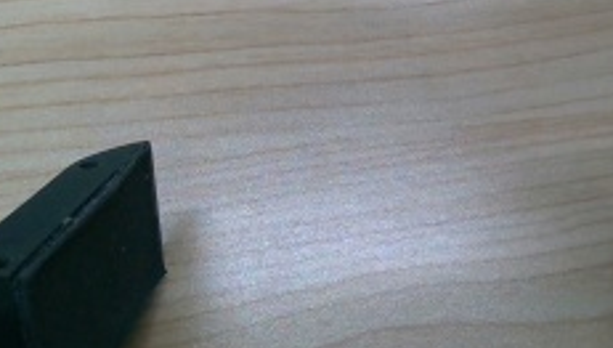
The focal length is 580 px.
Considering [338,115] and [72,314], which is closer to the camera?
[72,314]

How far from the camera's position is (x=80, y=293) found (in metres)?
0.07

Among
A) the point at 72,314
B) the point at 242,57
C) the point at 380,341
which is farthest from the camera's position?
the point at 242,57

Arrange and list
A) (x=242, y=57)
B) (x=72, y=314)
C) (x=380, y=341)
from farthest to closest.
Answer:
(x=242, y=57) → (x=380, y=341) → (x=72, y=314)

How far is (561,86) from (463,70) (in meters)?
0.02

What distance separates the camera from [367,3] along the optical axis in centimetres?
12.7

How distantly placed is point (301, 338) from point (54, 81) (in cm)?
7.5

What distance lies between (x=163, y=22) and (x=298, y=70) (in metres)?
0.03

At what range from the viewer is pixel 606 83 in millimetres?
114

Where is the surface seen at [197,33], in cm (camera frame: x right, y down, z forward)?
(-2.4, -3.1, 12.7)

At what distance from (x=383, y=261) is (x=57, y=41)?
85mm

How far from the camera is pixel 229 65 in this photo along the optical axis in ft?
0.40

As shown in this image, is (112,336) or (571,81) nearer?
(112,336)

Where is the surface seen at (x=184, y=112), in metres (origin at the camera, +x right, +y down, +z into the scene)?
(-0.025, -0.013, 0.119)

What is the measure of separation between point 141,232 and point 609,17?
10.6 cm

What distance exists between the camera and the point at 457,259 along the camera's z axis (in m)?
0.10

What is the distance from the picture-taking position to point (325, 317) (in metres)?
0.10

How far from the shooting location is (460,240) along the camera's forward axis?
104 mm

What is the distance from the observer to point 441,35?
122 mm

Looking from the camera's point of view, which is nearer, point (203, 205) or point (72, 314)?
point (72, 314)

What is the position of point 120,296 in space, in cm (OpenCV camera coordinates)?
(-2.5, 1.6, 8.0)

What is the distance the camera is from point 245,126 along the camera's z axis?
0.383ft
